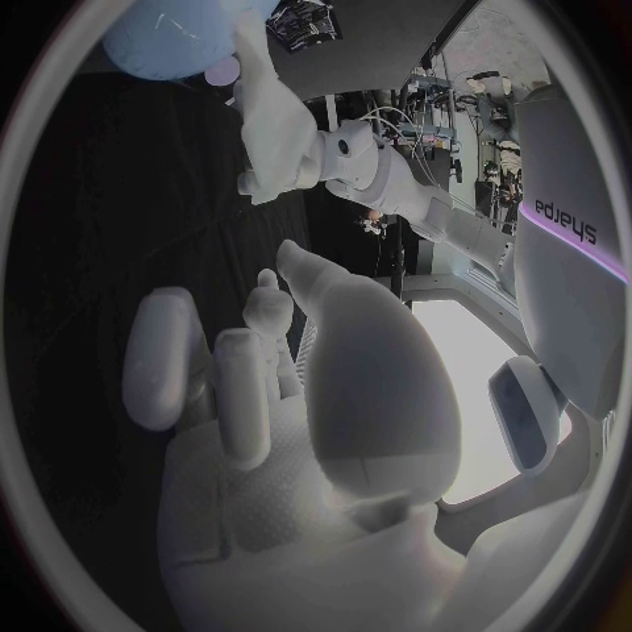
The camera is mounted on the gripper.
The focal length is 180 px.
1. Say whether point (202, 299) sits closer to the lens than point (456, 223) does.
no
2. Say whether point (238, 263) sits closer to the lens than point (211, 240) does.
no
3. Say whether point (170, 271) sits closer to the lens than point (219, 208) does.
yes
